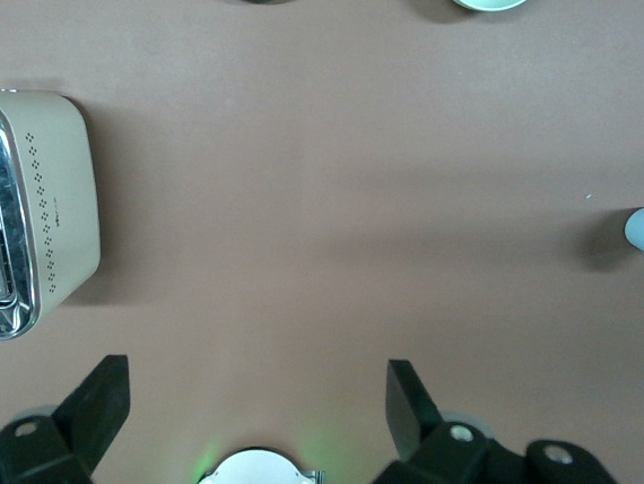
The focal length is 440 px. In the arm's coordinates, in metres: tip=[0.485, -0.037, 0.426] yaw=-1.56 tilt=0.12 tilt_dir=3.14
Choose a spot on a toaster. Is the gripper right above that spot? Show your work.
Toaster: at (7, 173)
Where the gripper would land: (278, 198)
Error right in the image ≈ -0.248 m
Error up in the image ≈ 0.057 m
Image right, in the arm's axes = (cos(yaw), sin(yaw)) = (cos(-1.56), sin(-1.56)) = (0.011, -1.000)
Image up, in the arm's axes = (-sin(yaw), cos(yaw)) = (1.000, 0.011)
Move = error right × image right + error up × image up = -0.248 × (0.011, -1.000) + 0.057 × (1.000, 0.011) = (0.054, 0.249) m
Goal = tip + move = (0.485, -0.037) + (0.054, 0.249) = (0.539, 0.212) m
Length of the move = √(0.054² + 0.249²) = 0.255 m
Lined up (within 0.02 m)? 0.255 ≥ 0.02, so no
